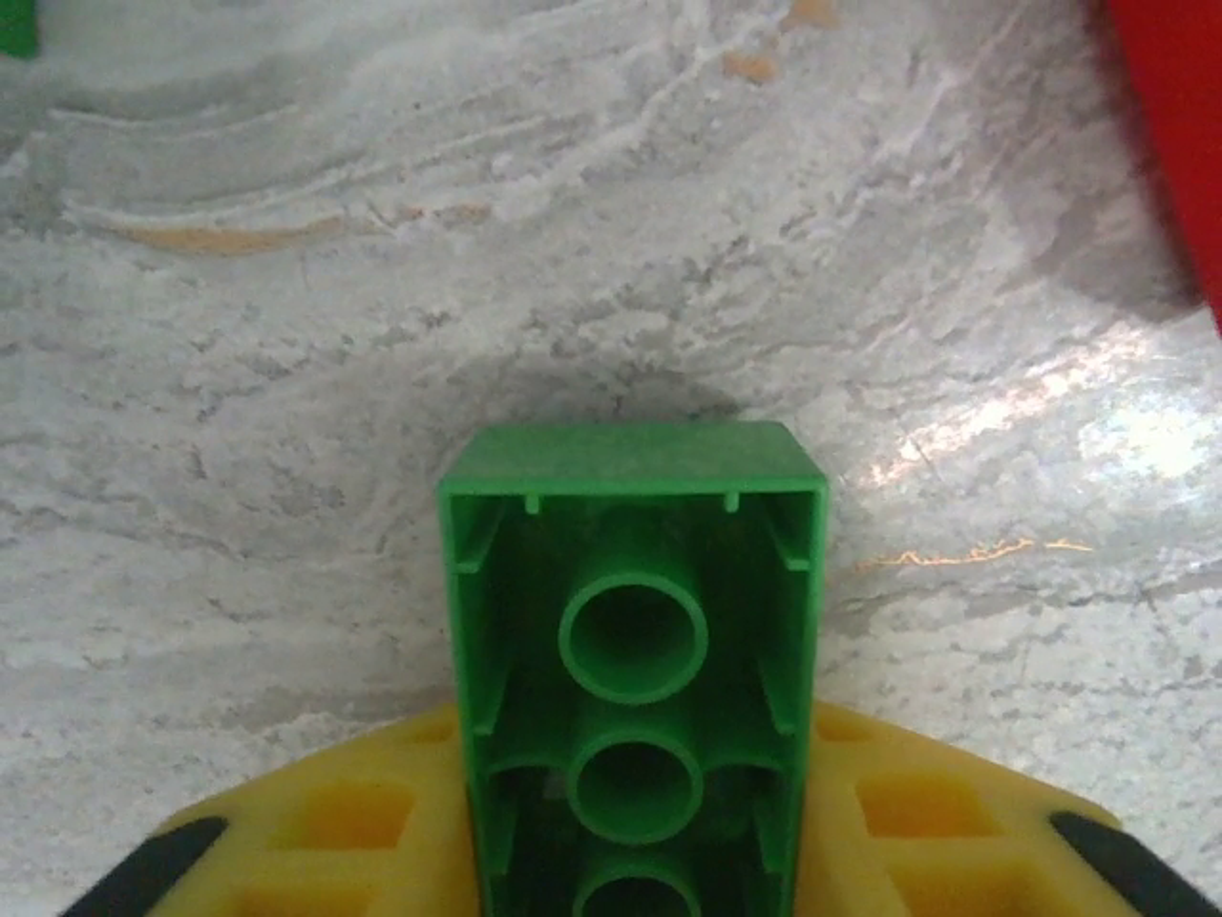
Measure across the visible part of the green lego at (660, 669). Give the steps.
Physical span ≈ 3.1 cm
Edges: (457, 669), (812, 669)
Apparent span = 812 − 457 = 355 px
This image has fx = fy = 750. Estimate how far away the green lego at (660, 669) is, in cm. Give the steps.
Depth = focal length × physical span ÷ apparent span = 750 × 3.1 ÷ 355 = 6.5 cm
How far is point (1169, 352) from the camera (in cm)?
8.0
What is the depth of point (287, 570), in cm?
8.7
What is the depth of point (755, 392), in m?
0.081
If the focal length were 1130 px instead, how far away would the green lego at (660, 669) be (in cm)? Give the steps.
Depth = focal length × physical span ÷ apparent span = 1130 × 3.1 ÷ 355 = 9.9 cm
